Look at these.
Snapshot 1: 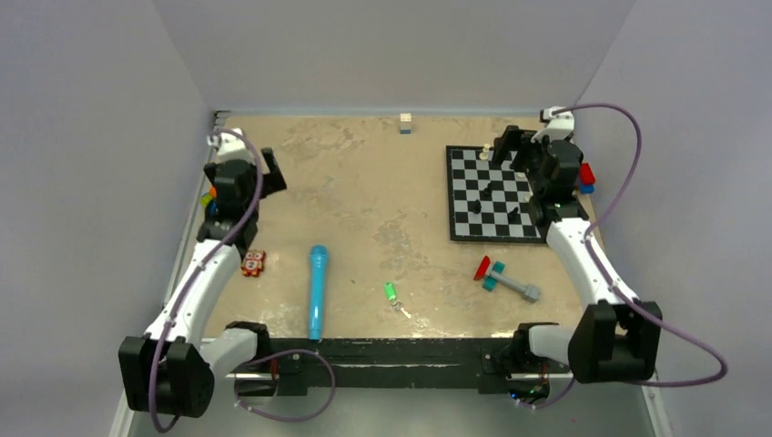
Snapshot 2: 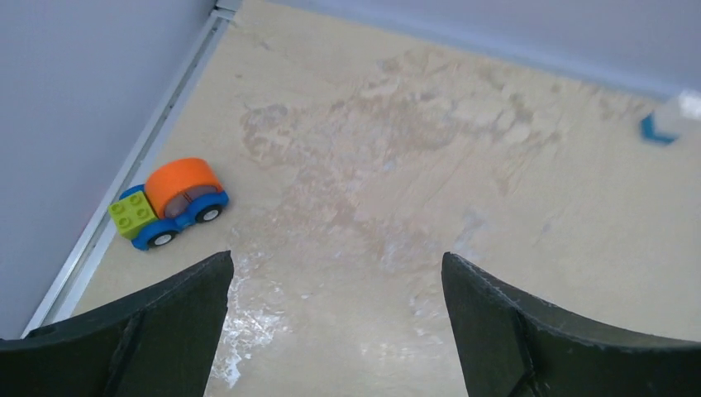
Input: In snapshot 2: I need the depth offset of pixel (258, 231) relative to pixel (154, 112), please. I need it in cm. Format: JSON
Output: {"value_cm": -5.5}
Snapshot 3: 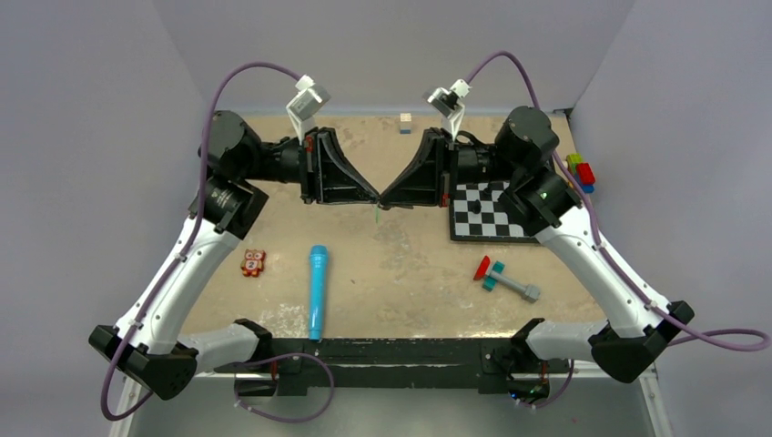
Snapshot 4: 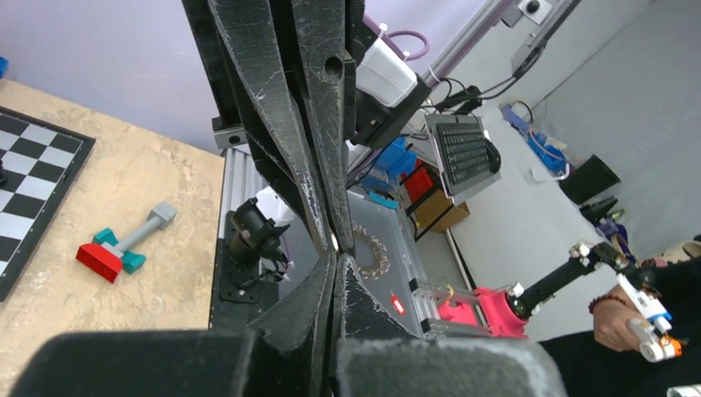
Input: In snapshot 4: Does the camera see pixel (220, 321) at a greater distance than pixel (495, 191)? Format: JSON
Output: {"value": false}
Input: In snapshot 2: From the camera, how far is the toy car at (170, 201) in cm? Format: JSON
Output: {"value_cm": 31.4}
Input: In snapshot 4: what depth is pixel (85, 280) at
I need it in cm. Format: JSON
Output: {"value_cm": 50.3}
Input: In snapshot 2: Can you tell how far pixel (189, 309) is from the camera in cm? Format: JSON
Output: {"value_cm": 10.6}
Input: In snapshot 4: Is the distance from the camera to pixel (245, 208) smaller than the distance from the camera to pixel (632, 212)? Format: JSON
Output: {"value": true}
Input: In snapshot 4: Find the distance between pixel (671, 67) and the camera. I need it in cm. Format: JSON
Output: {"value_cm": 231.0}
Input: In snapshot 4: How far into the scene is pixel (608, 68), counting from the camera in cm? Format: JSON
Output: {"value_cm": 262.0}
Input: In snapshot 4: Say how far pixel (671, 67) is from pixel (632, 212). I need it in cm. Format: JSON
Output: {"value_cm": 99.5}
